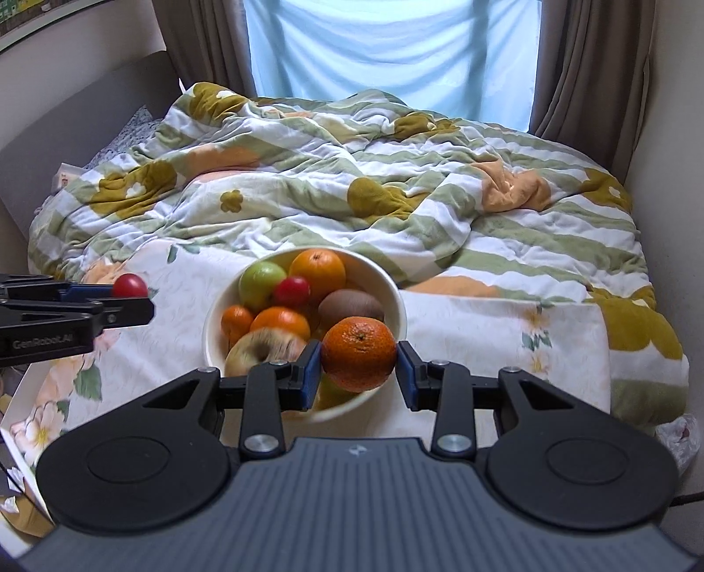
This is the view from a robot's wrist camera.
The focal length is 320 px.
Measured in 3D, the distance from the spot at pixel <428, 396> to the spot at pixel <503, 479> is 5 centimetres.
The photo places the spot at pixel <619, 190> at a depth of 74 centimetres.
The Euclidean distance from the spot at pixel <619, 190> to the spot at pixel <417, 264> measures 76 centimetres.
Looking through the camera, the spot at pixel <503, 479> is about 4 centimetres away.
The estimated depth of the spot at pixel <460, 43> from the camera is 103 centimetres.
